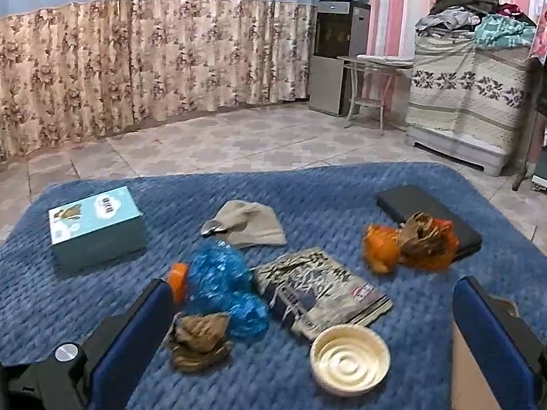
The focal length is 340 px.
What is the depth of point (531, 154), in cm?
197.5
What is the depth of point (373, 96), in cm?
279.7
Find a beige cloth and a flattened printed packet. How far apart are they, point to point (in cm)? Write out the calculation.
Beige cloth: pixel (248, 225), depth ≈ 39.3 cm
Flattened printed packet: pixel (323, 293), depth ≈ 30.8 cm
Offset in the image plane ≈ 10.1 cm
Depth offset = 39.3 - 30.8 = 8.5 cm
Total distance = √(offset in the image plane² + depth offset²) = √(10.1² + 8.5²) = 13.2 cm
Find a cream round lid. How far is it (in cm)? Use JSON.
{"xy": [350, 360], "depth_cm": 24.7}
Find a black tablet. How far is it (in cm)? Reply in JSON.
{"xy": [404, 200], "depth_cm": 47.2}
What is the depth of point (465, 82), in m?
1.914
